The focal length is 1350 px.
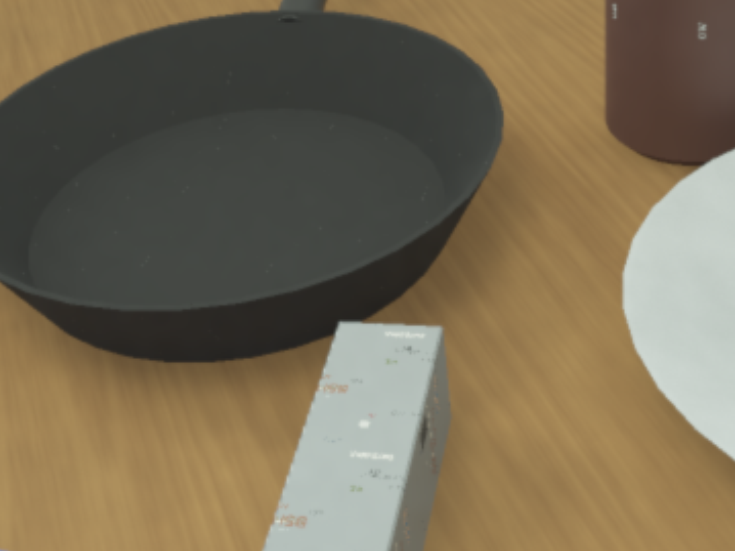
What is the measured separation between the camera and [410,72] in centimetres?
63.3

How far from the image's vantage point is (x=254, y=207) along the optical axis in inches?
23.60

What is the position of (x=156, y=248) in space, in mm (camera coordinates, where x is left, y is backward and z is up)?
(91, -581, 12)

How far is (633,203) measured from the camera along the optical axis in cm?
57.9

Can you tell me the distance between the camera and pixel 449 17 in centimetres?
74.0

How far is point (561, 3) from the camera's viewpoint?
739 millimetres

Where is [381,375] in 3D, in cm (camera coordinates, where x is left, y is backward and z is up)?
(-0.5, -44.1, -3.2)

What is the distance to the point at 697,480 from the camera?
44.9 centimetres

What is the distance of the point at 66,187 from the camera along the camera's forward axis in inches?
24.82

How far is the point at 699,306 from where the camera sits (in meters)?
0.499

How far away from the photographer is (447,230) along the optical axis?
1.728 ft
